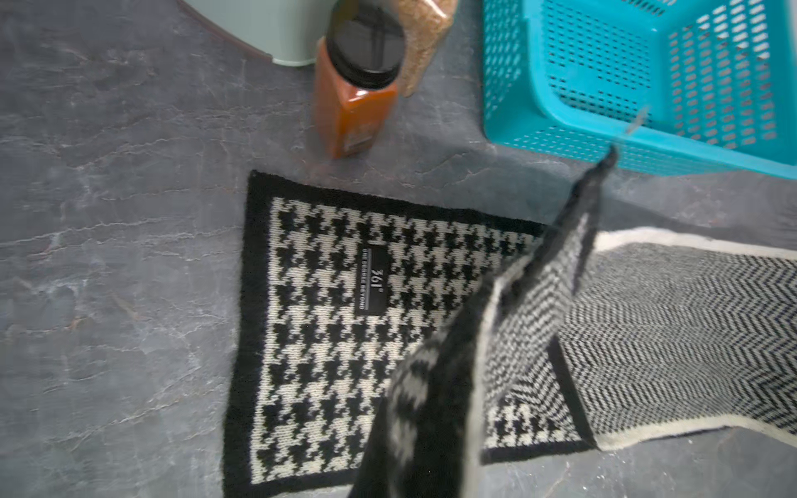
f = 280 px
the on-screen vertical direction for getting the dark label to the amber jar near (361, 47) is up
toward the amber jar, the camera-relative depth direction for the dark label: closer
